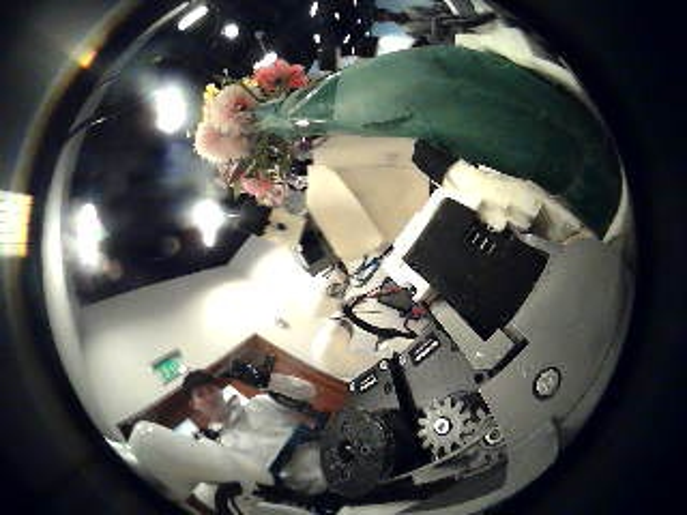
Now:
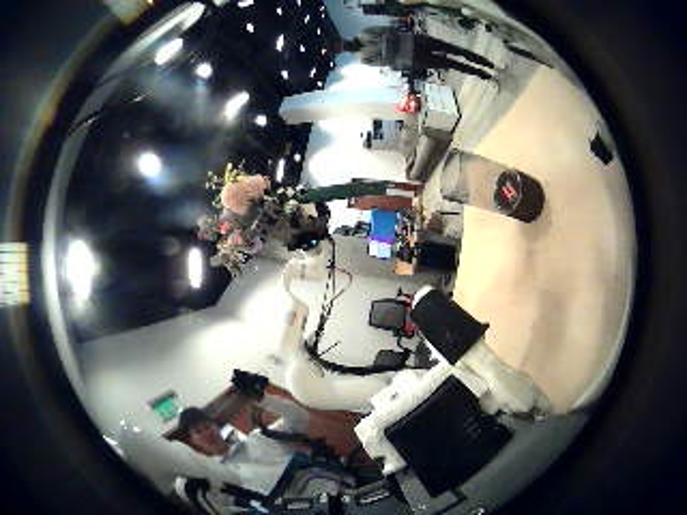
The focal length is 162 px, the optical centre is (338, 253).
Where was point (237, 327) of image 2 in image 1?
[246, 287]
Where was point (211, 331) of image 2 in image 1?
[220, 291]
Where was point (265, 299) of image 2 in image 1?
[276, 263]
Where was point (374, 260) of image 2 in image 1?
hidden
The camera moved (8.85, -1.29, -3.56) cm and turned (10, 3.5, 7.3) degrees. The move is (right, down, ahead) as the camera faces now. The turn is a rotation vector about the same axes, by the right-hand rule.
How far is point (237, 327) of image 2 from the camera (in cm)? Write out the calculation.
In image 1: (246, 287)
Lens distortion: too large to triangulate
Depth ~ 194.9 cm
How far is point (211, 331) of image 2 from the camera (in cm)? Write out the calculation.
In image 1: (220, 291)
Lens distortion: too large to triangulate
Depth ~ 174.0 cm
